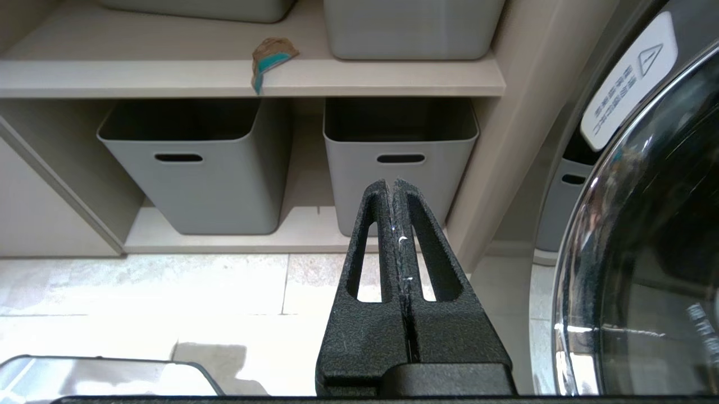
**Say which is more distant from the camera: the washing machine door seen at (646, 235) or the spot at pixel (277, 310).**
the spot at pixel (277, 310)

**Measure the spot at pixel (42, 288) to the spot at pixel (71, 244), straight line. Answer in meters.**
Looks like 0.124 meters.

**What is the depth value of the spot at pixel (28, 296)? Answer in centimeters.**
It's roughly 77.0 centimeters from the lens.

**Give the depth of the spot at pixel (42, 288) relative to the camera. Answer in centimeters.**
Roughly 78.1 centimeters.

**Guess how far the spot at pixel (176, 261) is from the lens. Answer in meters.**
Close to 0.827 meters.

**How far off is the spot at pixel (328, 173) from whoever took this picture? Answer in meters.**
The depth is 0.949 meters.

